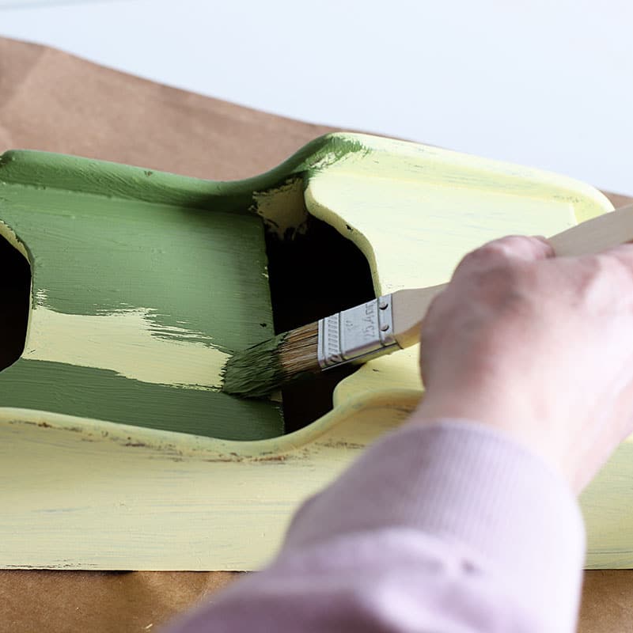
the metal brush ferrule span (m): 0.035
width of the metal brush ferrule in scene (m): 0.022
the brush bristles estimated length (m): 0.047
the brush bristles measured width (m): 0.020
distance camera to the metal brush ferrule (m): 0.625
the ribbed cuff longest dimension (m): 0.071
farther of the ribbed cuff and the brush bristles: brush bristles
